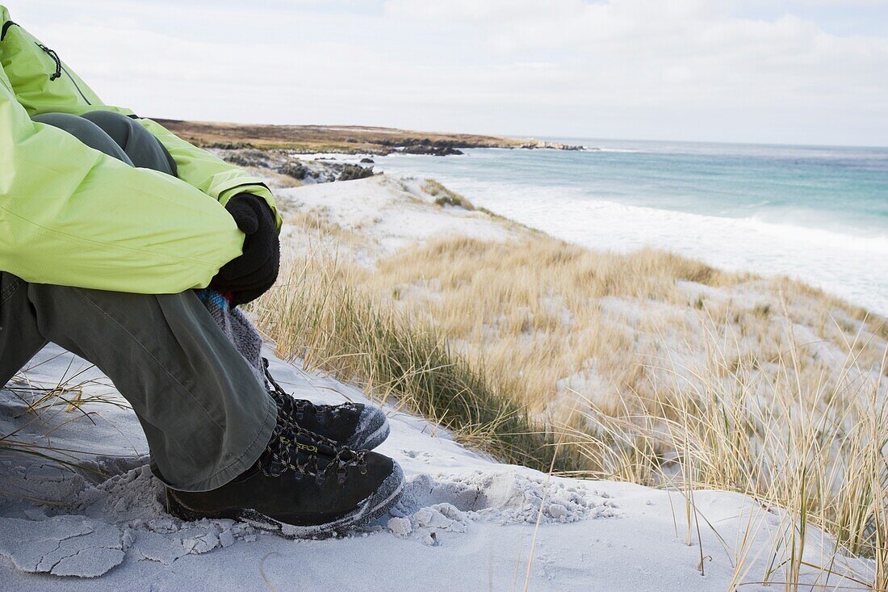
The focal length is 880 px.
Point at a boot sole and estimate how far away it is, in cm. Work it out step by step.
Location: (304, 531)
Opposite edges: (171, 514), (393, 505)
Apparent size = √((393 − 171)² + (514 − 505)²) = 222 px
True size ≈ 27.7 cm
Depth = focal length × true size ÷ apparent size = 880 × 27.7 ÷ 222 = 109.8 cm
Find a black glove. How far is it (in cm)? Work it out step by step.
Location: (254, 250)
Opposite edges: (245, 303), (257, 196)
Apparent size = √((257 − 245)² + (303 − 196)²) = 108 px
True size ≈ 12.6 cm
Depth = focal length × true size ÷ apparent size = 880 × 12.6 ÷ 108 = 102.7 cm
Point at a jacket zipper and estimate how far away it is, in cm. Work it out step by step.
Location: (61, 70)
Opposite edges: (36, 41), (89, 104)
Apparent size = √((89 − 36)² + (104 − 41)²) = 82 px
True size ≈ 11.4 cm
Depth = focal length × true size ÷ apparent size = 880 × 11.4 ÷ 82 = 122.3 cm
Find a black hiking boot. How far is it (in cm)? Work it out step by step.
Location: (301, 488)
Opposite edges: (166, 502), (402, 477)
Apparent size = √((402 − 166)² + (502 − 477)²) = 237 px
True size ≈ 29.4 cm
Depth = focal length × true size ÷ apparent size = 880 × 29.4 ÷ 237 = 109.2 cm
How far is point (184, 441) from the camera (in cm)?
99.4
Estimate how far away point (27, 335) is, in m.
0.968
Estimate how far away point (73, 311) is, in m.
0.945
